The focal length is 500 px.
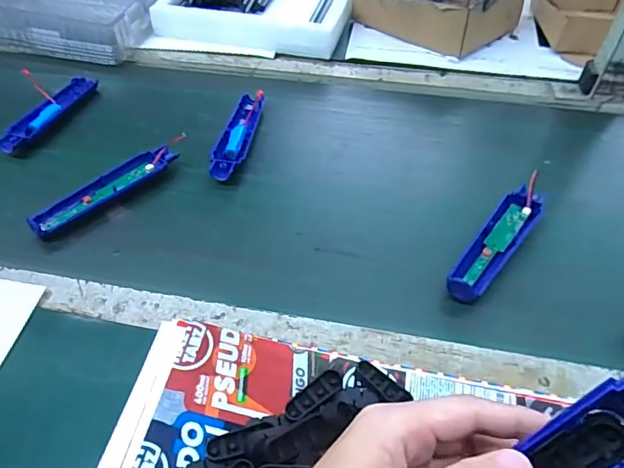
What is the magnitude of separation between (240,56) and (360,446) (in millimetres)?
648

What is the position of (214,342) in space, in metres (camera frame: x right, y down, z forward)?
(-0.078, 0.086, 0.393)

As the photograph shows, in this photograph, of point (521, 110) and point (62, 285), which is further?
point (521, 110)

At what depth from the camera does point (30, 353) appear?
395 mm

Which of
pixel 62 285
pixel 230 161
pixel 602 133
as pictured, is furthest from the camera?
pixel 602 133

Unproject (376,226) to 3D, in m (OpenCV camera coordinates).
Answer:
(0.065, -0.007, 0.526)

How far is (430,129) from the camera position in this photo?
25.91 inches

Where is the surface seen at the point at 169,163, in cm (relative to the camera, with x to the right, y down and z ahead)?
(-16.2, -8.1, 56.2)

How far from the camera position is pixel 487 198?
1.842ft

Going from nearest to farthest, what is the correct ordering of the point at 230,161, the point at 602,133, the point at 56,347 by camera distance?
the point at 56,347 < the point at 230,161 < the point at 602,133

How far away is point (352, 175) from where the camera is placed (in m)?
0.582

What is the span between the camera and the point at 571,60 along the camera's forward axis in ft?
2.527

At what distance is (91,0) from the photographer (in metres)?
0.796

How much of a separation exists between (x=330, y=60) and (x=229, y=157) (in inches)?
10.66

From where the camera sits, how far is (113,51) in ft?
2.350

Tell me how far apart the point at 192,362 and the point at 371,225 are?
0.237 meters

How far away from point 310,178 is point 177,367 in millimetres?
275

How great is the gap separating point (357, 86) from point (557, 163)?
10.96 inches

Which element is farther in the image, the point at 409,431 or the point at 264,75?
the point at 264,75

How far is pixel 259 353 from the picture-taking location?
1.287 ft

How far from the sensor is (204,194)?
1.796 ft

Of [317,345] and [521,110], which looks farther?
[521,110]

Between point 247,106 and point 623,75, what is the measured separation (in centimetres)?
48.1
